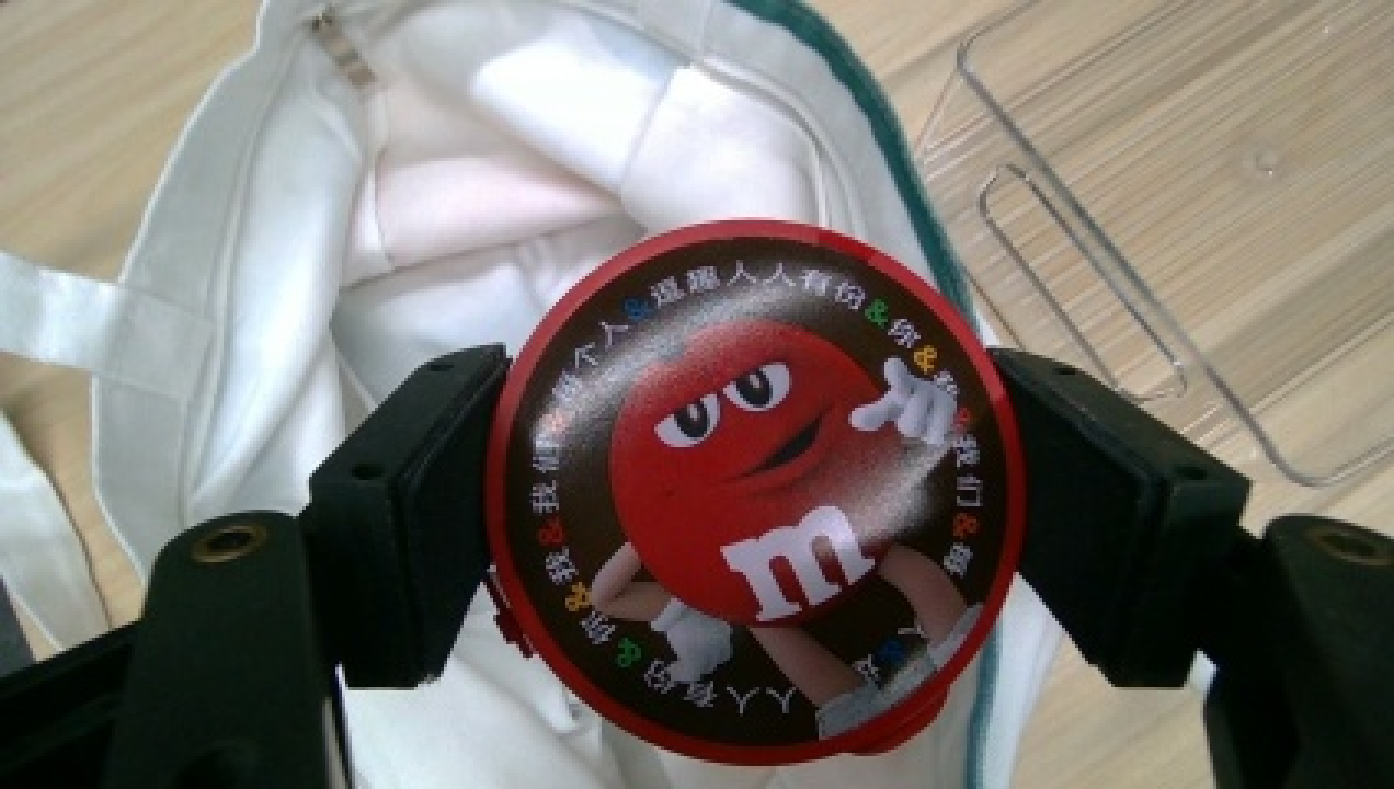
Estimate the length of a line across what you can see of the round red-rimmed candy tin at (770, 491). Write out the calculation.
Physical size ≈ 6.2 cm
Edge pixels: (488, 491), (1020, 491)
Apparent size = 1020 − 488 = 532 px
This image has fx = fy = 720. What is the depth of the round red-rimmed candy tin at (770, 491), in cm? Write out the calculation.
Distance from the camera = focal length × physical size / apparent size = 720 × 6.2 / 532 = 8.4 cm
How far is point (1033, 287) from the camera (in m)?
0.275
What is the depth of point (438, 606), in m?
0.075
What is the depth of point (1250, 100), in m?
0.288
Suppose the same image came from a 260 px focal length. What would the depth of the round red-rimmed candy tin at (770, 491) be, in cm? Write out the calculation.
Distance from the camera = focal length × physical size / apparent size = 260 × 6.2 / 532 = 3.0 cm
